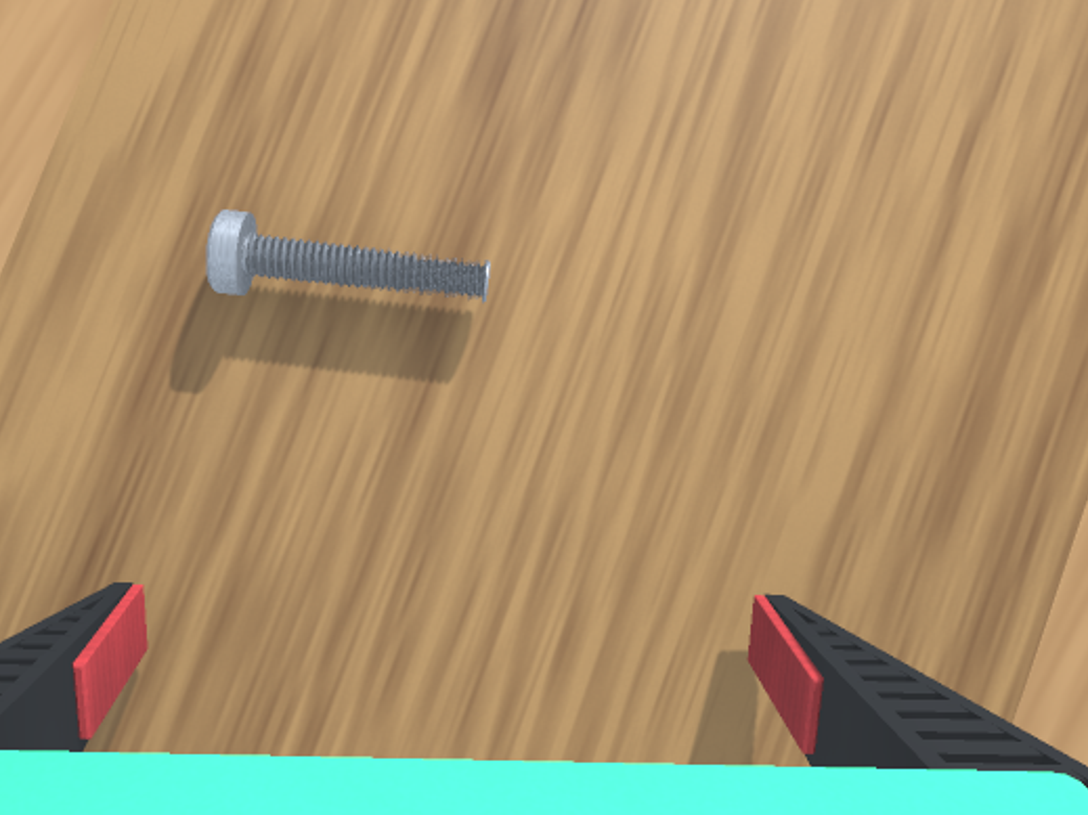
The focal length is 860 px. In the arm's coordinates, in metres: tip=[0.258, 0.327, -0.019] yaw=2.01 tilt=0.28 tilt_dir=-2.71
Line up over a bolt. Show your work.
Bolt: at (325, 262)
Going straight down, the gripper lands at: (446, 614)
Error right in the image ≈ -0.023 m
Error up in the image ≈ 0.064 m
Image right, in the arm's axes = (cos(yaw), sin(yaw)) = (cos(2.01), sin(2.01)) = (-0.425, 0.905)
Image up, in the arm's axes = (-sin(yaw), cos(yaw)) = (-0.905, -0.425)
Move = error right * image right + error up * image up = -0.023 * (-0.425, 0.905) + 0.064 * (-0.905, -0.425) = (-0.048, -0.048) m
Target = tip + move = (0.258, 0.327) + (-0.048, -0.048) = (0.210, 0.279) m
Length of the move = sqrt((-0.048)^2 + (-0.048)^2) = 0.068 m
Lined up already (within 0.02 m)? 0.068 >= 0.02, so no
